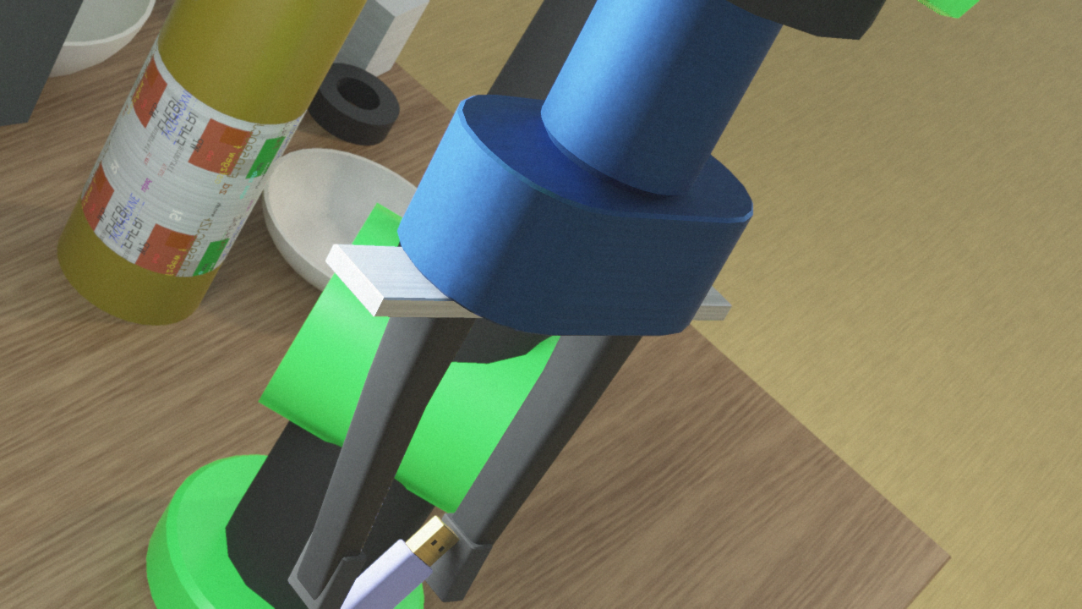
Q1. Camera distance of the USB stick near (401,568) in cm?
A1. approx. 64 centimetres

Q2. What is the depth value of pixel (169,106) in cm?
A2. approx. 117 centimetres

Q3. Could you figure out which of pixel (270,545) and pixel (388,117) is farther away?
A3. pixel (388,117)

